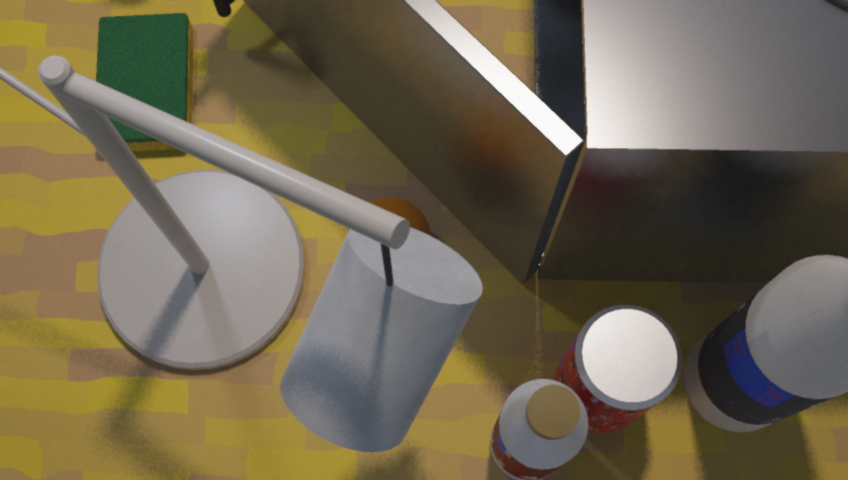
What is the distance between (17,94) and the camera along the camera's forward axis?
80.9cm

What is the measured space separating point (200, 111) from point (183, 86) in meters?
0.028

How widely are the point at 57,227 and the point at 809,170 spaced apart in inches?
21.35

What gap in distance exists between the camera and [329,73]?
2.540 feet

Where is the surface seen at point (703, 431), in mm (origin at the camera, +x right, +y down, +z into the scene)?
(201, 138, 725)

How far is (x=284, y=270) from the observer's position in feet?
2.455

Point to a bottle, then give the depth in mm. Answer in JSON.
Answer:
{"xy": [538, 430], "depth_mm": 569}

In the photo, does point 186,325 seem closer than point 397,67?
No

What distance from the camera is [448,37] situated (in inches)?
21.35

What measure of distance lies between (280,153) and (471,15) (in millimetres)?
196

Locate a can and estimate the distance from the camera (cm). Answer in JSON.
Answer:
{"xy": [621, 365], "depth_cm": 61.6}

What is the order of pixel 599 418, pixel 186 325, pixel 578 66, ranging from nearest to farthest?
pixel 599 418 → pixel 186 325 → pixel 578 66

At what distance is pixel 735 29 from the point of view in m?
0.543

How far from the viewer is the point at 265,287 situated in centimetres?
74.4

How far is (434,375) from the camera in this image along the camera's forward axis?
1.618 ft

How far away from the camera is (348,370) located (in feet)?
1.558

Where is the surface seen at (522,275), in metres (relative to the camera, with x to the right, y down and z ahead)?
(0.072, 0.026, 0.738)

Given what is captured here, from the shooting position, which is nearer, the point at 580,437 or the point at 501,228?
the point at 580,437

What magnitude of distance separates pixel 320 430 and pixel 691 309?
36.5 centimetres
